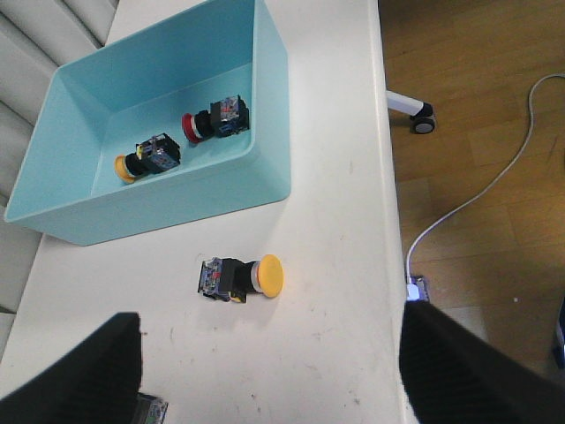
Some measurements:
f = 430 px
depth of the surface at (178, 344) about 16.9 in
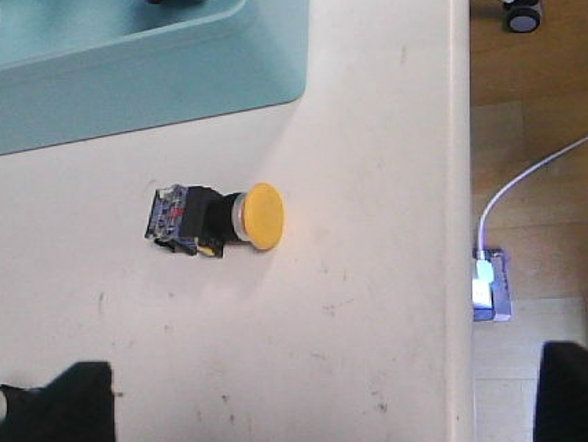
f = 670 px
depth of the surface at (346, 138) about 16.3 in
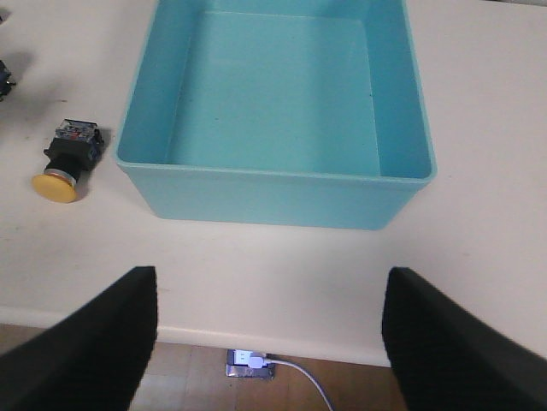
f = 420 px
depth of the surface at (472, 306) about 14.7 in
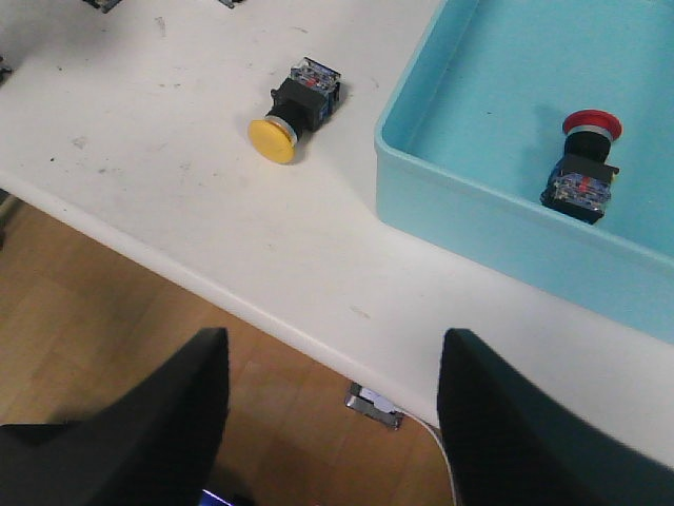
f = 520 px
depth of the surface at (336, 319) about 13.5 in
